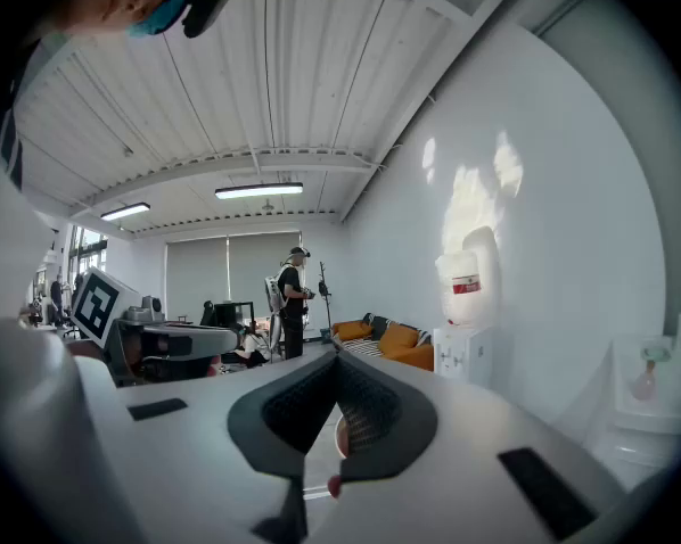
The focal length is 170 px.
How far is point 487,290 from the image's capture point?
36.82 inches

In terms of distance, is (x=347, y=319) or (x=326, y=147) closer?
(x=326, y=147)

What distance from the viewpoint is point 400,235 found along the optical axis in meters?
1.919

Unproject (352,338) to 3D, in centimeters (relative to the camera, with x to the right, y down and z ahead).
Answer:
(17.3, 97.5, 241.4)

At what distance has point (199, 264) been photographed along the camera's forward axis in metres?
3.192

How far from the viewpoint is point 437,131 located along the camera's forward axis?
1.106 m

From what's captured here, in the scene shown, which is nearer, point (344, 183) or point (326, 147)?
point (326, 147)

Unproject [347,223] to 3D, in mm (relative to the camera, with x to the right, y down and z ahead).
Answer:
(164, -1087, 3763)

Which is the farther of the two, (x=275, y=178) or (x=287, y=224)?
(x=287, y=224)

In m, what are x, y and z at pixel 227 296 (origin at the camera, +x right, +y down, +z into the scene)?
(-2.444, 0.531, 3.314)

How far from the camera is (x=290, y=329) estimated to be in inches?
84.48

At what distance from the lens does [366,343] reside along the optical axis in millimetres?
2206

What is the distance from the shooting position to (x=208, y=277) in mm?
3233

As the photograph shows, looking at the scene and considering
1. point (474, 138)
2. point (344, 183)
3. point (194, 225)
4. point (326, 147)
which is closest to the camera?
point (474, 138)

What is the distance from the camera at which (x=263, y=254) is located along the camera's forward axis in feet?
11.789

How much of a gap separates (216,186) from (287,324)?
7.646 feet

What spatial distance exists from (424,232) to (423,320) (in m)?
0.882

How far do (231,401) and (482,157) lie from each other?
1.486m

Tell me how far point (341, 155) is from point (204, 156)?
1708 mm

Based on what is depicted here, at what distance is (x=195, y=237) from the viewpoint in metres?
3.135

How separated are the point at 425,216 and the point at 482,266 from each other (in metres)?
0.724

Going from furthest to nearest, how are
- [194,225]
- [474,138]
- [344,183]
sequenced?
1. [194,225]
2. [344,183]
3. [474,138]

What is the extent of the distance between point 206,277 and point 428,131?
4464 mm
